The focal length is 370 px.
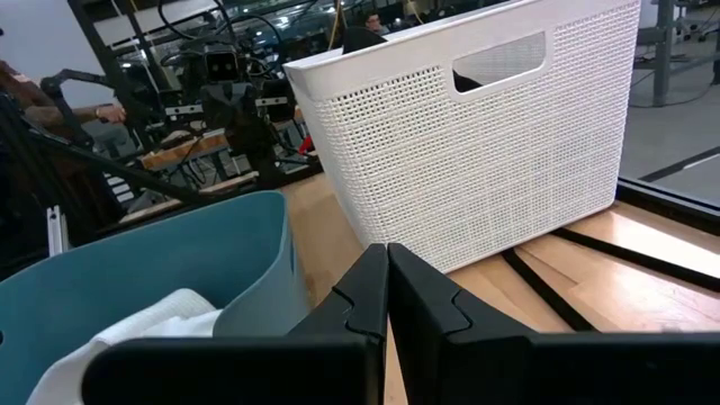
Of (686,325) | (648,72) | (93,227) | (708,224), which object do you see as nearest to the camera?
(686,325)

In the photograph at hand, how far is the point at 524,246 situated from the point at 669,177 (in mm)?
2315

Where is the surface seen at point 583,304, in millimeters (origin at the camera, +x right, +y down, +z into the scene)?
(179, 80, 287)

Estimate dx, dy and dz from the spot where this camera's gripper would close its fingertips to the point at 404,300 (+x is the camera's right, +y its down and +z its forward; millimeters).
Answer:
(0, 3, -29)

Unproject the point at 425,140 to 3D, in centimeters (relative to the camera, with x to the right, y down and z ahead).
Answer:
(5.3, -4.9, 28.3)

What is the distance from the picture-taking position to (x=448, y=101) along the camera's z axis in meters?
0.28

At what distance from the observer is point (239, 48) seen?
0.54 metres

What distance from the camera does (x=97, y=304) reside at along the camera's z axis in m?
0.37

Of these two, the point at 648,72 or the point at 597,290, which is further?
the point at 648,72

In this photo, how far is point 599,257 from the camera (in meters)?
0.33

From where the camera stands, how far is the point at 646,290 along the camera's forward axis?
0.28m

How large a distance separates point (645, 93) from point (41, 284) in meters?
4.06

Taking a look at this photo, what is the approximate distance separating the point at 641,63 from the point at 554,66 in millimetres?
3914

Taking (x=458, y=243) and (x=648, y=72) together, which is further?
(x=648, y=72)

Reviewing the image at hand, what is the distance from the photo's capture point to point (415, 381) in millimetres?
76

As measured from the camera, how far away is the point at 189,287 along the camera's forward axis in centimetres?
38.6

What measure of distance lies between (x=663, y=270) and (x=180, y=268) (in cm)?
44.1

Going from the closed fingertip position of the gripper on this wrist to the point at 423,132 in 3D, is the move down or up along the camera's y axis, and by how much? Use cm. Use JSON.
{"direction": "up", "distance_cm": 7.3}

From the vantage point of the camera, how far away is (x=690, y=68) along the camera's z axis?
3.02 metres

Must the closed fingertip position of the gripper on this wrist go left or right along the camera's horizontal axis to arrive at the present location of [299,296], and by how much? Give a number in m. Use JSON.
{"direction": "left", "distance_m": 0.057}

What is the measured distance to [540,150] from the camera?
1.050 ft

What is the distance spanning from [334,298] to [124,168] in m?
0.73

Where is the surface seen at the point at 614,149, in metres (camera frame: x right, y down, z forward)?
(0.247, -0.052, 0.347)

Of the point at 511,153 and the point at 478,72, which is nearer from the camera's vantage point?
the point at 511,153

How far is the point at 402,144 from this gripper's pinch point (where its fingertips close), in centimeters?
18.2

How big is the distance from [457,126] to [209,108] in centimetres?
36.8

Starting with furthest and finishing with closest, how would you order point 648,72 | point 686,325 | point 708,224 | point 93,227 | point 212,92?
point 648,72, point 93,227, point 212,92, point 708,224, point 686,325
